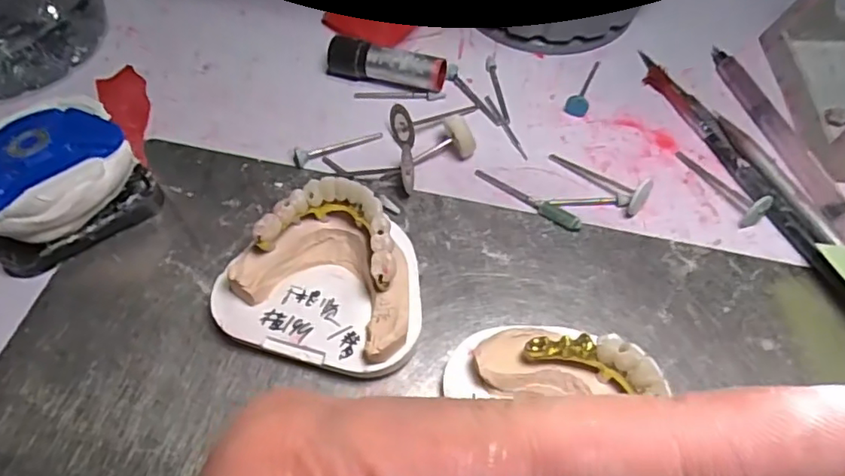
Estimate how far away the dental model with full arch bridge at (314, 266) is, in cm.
22.0
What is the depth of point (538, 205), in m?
0.256
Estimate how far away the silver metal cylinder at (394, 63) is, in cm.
29.2
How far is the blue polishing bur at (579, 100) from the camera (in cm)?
29.5
